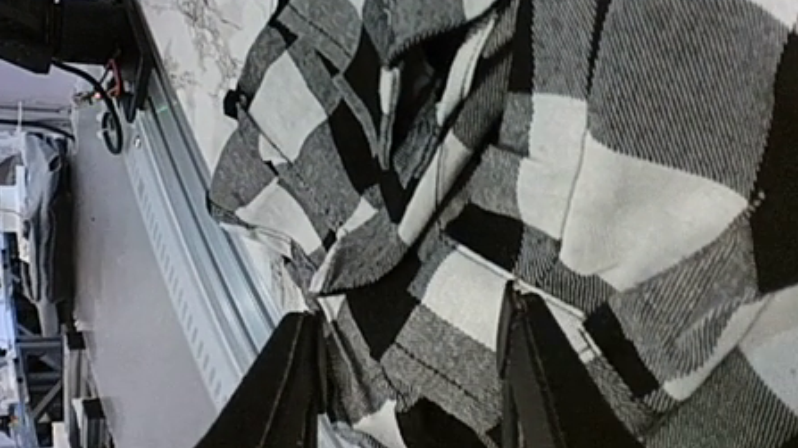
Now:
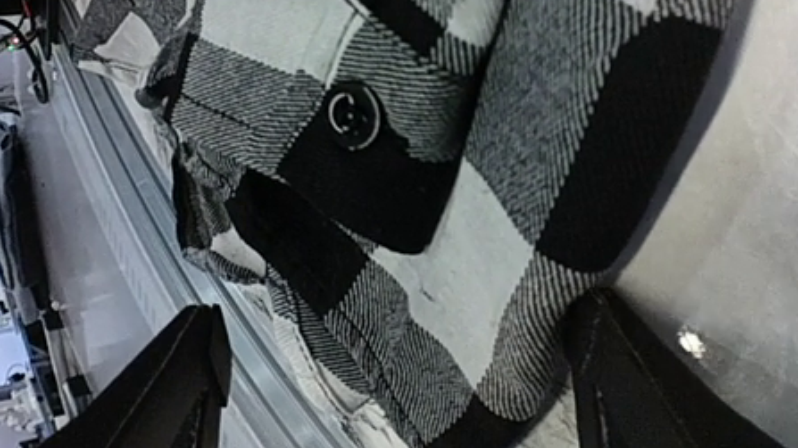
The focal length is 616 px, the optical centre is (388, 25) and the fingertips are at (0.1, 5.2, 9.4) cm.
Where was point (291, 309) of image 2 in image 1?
out of view
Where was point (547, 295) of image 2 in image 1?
out of view
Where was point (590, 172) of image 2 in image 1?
out of view
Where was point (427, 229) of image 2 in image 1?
out of view
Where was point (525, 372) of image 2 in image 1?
out of view
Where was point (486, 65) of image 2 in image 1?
[680, 407]
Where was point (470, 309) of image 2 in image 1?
out of view
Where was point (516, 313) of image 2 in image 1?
out of view
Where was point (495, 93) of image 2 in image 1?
[681, 424]
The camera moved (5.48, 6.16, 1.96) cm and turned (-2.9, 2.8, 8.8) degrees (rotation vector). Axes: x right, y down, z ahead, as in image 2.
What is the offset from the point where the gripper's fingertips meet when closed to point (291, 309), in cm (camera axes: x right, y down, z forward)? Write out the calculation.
In image 1: out of view, so can't triangulate
Estimated depth ≈ 13.4 cm
Right of the camera ≈ -2.3 cm
Down from the camera ≈ 6.7 cm
Offset = (right, down, depth) - fingertips = (-2.3, 6.7, 13.4) - (0.1, 5.2, 9.4) = (-2.4, 1.5, 4.0) cm
If I closed now, would that point be between the fingertips? no
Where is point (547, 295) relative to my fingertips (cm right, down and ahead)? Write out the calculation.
In image 1: out of view, so can't triangulate
Estimated depth ≈ 8.7 cm
Right of the camera ≈ 2.5 cm
Down from the camera ≈ 4.2 cm
Offset = (right, down, depth) - fingertips = (2.5, 4.2, 8.7) - (0.1, 5.2, 9.4) = (2.4, -1.0, -0.7) cm
If I closed now, would that point be between the fingertips? maybe
